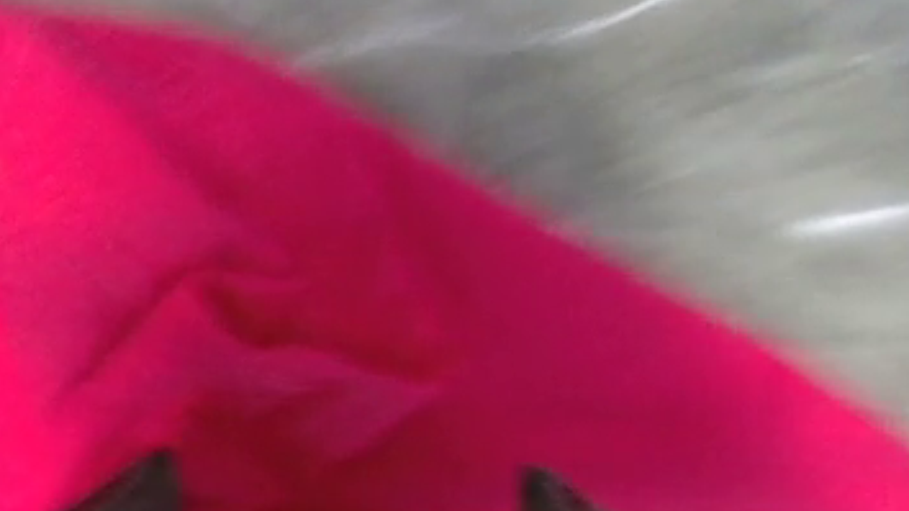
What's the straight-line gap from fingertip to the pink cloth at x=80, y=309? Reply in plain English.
The pink cloth at x=80, y=309 is located 5.1 cm from the end effector's fingertips.

